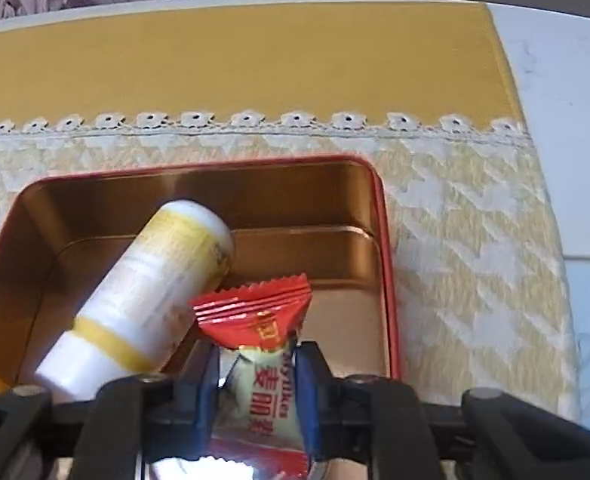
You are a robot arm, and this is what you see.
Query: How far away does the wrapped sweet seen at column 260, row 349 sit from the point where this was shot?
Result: About 137 millimetres
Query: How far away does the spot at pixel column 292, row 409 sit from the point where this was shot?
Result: About 133 millimetres
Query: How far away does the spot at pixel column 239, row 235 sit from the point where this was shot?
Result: About 298 millimetres
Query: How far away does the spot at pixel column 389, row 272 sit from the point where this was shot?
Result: About 217 millimetres
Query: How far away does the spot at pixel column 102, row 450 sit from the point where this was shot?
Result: About 70 millimetres
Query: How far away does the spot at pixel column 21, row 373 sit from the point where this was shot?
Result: About 259 millimetres
